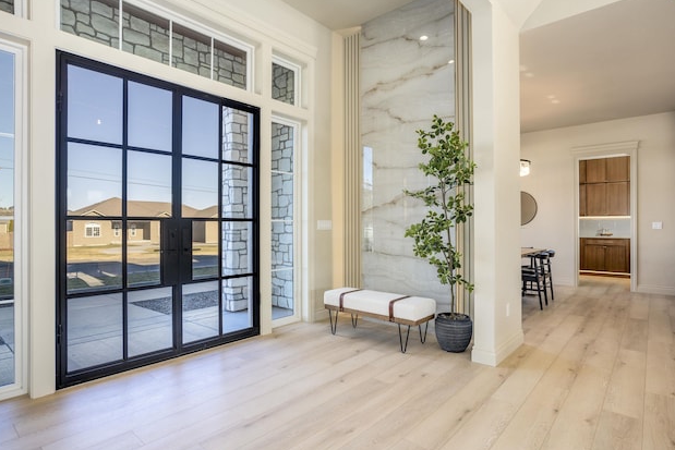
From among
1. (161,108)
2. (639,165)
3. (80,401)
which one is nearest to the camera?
(80,401)

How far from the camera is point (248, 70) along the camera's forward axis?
386 centimetres

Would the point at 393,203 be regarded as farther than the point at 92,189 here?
Yes

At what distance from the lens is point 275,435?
6.73ft

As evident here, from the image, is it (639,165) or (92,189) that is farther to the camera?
(639,165)

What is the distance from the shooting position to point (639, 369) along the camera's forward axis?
3012 millimetres

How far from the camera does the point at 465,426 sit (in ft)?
7.02

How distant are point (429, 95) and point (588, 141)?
4.80 m

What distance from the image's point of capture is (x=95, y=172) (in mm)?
2811

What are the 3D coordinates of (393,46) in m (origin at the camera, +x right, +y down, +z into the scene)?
(0.64, -2.06, 4.39)

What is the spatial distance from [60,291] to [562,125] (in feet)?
26.5

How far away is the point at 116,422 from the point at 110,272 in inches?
44.8

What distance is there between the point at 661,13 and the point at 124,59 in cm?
460

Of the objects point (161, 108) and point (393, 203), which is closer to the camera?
point (161, 108)

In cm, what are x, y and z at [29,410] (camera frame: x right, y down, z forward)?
(-188, 113, 231)

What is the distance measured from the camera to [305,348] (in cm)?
352

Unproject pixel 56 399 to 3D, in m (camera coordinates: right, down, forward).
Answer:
(-1.83, 1.14, 2.46)

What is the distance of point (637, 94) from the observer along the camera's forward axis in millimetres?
5546

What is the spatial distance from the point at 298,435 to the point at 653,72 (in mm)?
5805

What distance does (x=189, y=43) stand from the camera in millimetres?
3366

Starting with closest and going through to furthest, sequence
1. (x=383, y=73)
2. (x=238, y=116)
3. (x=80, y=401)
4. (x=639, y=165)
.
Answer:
(x=80, y=401)
(x=238, y=116)
(x=383, y=73)
(x=639, y=165)

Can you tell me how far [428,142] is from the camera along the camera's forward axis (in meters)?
4.07

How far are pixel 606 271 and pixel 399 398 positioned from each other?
8428mm
